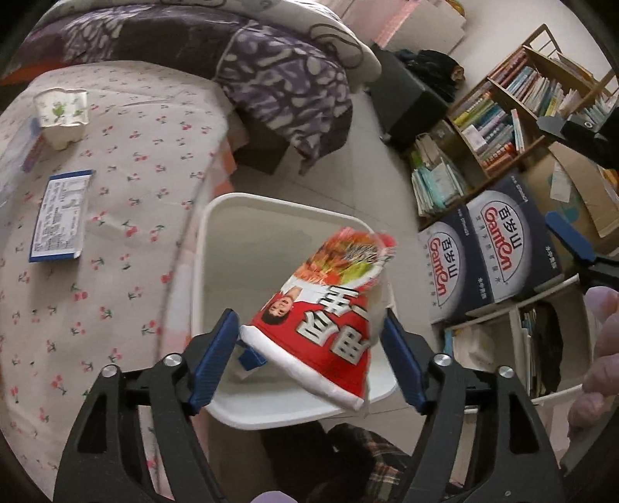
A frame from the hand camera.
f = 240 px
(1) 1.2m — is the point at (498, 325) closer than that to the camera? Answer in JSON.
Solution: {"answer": true}
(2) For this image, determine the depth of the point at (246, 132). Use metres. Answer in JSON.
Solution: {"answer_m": 0.496}
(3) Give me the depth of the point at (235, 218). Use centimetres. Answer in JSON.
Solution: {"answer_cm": 25.4}
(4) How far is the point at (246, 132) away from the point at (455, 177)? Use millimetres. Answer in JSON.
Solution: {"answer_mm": 777}
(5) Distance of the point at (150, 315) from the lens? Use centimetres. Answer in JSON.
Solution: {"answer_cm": 14.8}
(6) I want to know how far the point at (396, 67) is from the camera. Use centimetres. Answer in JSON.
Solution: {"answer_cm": 106.7}
